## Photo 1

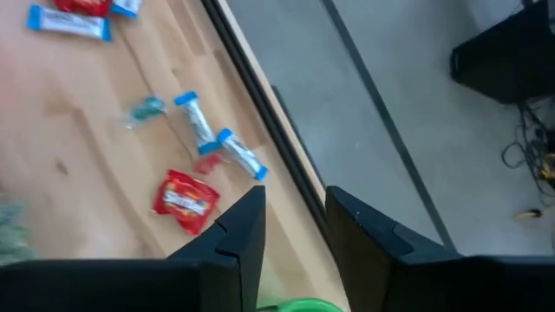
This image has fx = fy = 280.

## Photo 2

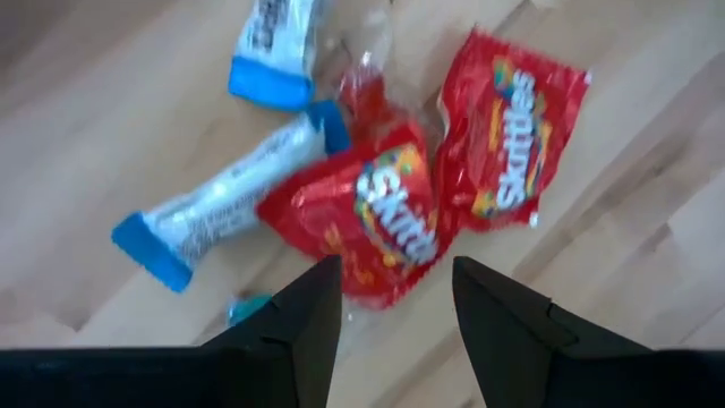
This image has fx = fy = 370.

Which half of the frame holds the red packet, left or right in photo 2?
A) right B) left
A)
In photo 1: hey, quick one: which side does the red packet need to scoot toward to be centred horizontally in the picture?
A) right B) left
A)
